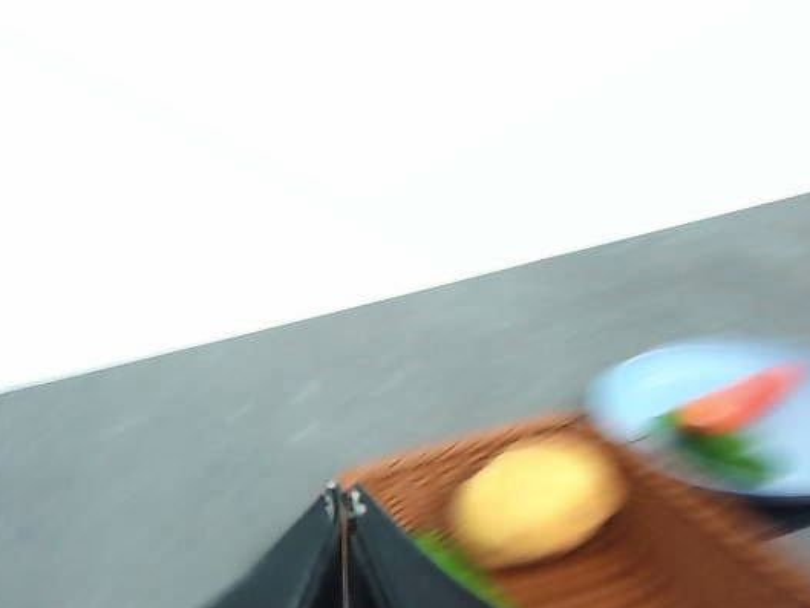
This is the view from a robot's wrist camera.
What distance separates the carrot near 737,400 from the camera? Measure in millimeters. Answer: Maybe 512 mm.
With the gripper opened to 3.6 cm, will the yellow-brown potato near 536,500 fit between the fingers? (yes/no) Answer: No.
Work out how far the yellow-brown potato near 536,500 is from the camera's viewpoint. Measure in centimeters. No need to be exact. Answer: 38 cm, roughly.
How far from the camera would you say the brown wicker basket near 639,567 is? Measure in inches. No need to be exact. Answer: The depth is 15 in.
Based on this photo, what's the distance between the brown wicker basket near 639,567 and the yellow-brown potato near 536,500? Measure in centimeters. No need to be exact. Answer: Roughly 7 cm in a straight line.
